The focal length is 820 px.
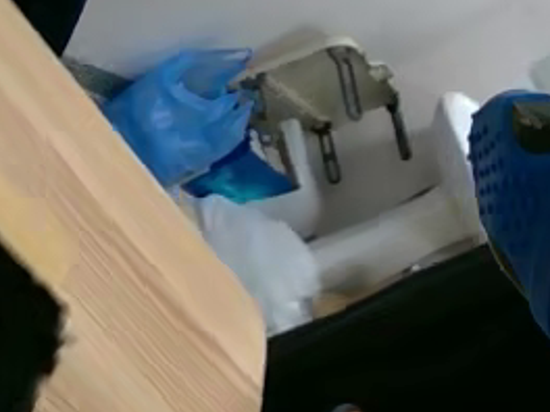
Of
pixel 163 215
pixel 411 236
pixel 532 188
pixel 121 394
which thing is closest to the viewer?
pixel 532 188

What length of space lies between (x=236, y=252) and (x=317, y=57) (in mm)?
557

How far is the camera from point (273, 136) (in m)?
2.270

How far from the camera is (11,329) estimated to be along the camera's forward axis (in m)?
0.234

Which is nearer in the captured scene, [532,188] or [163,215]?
[532,188]

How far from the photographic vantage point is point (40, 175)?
0.464 m

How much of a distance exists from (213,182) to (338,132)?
587 mm

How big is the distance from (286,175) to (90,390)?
1895 millimetres

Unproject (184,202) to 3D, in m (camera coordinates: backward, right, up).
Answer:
(-2.168, -0.240, 0.012)

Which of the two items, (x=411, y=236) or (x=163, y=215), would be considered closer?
(x=163, y=215)

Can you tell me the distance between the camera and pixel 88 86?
1976mm

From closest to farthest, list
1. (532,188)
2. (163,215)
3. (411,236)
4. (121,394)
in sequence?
1. (532,188)
2. (121,394)
3. (163,215)
4. (411,236)

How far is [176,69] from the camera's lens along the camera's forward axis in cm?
193.1

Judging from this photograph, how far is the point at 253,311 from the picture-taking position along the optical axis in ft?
2.038

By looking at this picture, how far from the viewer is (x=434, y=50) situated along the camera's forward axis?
8.233 ft

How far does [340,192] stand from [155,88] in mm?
906

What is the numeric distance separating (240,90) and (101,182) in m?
1.561

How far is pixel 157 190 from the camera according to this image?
0.571 m

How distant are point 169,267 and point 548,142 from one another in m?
0.455

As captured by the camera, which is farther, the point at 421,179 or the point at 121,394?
the point at 421,179

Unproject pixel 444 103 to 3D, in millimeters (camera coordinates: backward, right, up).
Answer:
(-2145, 447, 274)

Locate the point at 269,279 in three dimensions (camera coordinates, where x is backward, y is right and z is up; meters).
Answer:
(-2.239, -0.015, -0.193)

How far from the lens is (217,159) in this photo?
199.0 cm
